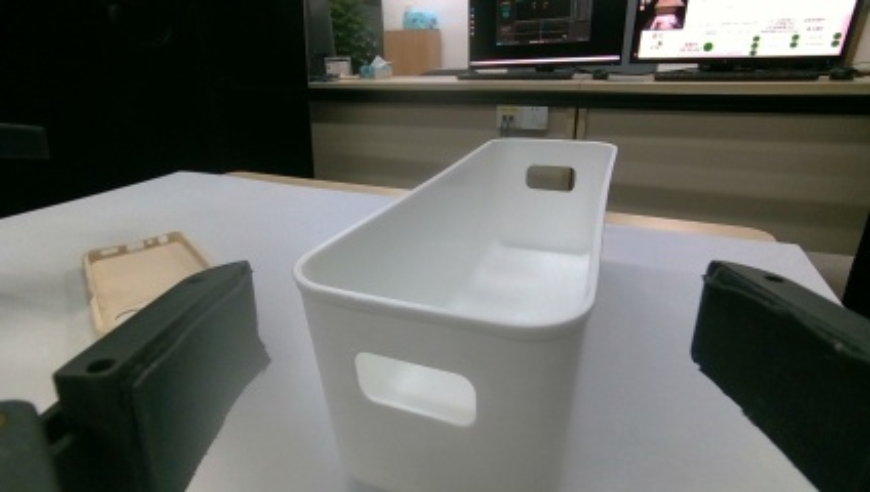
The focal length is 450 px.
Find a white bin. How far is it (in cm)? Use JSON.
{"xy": [448, 290], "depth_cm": 30.4}
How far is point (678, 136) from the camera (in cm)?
136.7
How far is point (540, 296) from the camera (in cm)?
31.7
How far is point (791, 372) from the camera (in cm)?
6.8
